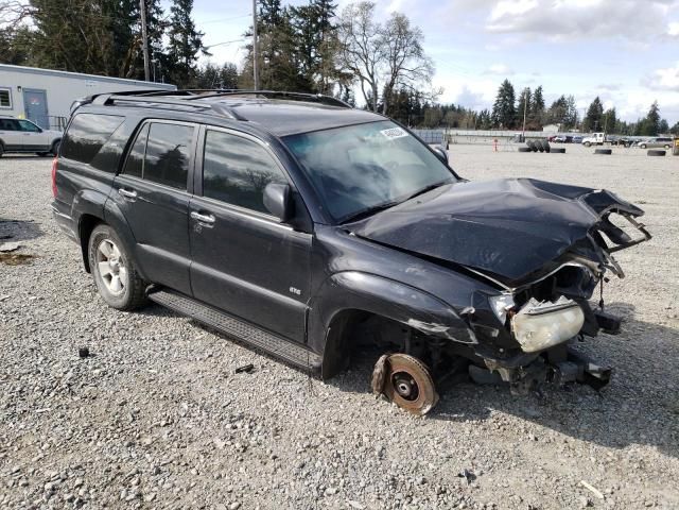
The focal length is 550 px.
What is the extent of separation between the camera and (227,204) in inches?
154

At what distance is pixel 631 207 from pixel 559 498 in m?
1.99

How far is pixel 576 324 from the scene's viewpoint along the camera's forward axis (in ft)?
9.45

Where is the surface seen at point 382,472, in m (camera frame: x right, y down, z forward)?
(0.23, 1.17, 2.95)

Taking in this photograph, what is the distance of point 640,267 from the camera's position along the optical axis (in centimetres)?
670

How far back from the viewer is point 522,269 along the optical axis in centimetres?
288

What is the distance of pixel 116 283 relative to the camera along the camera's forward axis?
5.13m

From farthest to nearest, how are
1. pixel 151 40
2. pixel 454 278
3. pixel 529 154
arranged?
pixel 151 40
pixel 529 154
pixel 454 278

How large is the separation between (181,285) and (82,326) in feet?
3.58

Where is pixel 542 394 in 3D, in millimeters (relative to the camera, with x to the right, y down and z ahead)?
(1368, 940, 3680)

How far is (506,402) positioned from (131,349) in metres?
2.86

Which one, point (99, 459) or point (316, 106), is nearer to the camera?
point (99, 459)

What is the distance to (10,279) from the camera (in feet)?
19.4

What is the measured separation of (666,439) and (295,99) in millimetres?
4373

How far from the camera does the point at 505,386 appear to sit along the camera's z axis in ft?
12.3

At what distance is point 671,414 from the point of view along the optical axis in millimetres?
3459

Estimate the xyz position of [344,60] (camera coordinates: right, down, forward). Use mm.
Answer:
(584, -23832, 66875)

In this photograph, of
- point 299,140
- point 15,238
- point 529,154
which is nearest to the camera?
point 299,140

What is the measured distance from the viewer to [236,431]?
328 centimetres

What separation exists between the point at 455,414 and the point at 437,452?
403mm

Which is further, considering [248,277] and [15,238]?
[15,238]

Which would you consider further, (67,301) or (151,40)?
(151,40)

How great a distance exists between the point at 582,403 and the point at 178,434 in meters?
2.58
